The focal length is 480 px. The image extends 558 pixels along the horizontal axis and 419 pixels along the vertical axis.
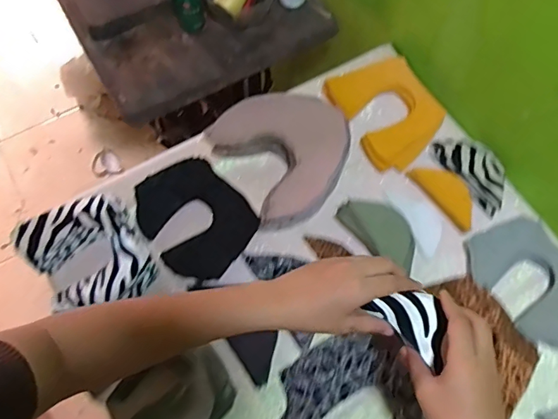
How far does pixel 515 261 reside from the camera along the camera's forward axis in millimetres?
620

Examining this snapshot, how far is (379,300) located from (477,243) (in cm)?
24.9

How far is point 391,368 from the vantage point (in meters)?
0.56

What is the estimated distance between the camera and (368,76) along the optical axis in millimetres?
706

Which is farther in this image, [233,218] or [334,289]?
[233,218]

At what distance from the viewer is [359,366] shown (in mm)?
564

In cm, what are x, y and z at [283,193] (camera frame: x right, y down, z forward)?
(0.5, -2.1, 63.4)

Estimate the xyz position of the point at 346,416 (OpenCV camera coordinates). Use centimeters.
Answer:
(7.8, 24.1, 55.9)

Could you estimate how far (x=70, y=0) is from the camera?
2.657 feet

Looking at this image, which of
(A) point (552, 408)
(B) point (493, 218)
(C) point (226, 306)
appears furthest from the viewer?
(B) point (493, 218)

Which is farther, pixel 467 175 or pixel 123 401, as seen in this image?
pixel 467 175

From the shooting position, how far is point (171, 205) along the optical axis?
0.66 m

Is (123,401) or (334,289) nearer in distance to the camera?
(334,289)

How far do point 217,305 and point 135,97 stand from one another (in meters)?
0.45

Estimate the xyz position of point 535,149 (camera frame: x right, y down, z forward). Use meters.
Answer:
(0.322, -0.076, 0.604)

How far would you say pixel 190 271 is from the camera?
63.0 cm

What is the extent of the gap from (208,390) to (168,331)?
162mm

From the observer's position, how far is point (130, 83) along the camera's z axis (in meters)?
0.75

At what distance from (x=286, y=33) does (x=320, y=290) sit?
515 millimetres

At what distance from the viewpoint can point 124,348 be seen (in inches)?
15.73

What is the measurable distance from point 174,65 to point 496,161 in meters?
0.50

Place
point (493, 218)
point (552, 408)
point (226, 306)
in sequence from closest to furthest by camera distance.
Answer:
point (226, 306)
point (552, 408)
point (493, 218)

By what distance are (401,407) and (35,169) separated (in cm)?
137.6
